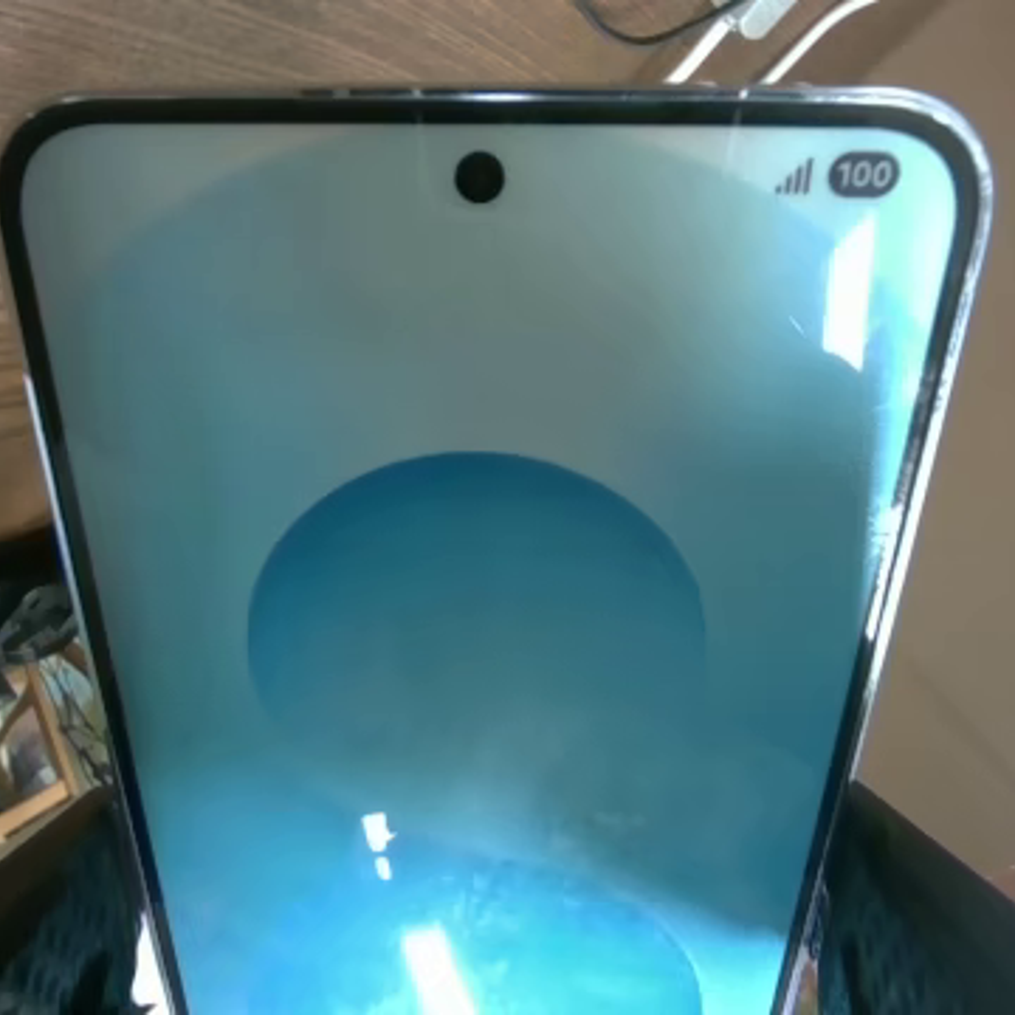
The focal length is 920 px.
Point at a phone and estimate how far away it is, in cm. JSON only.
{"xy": [494, 351], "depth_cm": 7.3}
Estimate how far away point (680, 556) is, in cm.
7.9
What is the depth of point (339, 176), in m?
0.068
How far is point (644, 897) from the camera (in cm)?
9.5
